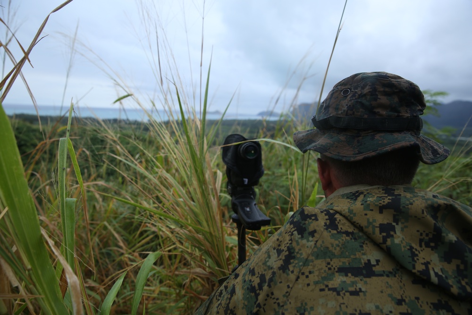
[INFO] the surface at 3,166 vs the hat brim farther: the hat brim
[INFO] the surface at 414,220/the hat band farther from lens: the hat band
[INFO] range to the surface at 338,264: 53 centimeters
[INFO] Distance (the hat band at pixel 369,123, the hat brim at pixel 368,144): 5 centimeters
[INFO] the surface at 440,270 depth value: 51 centimeters
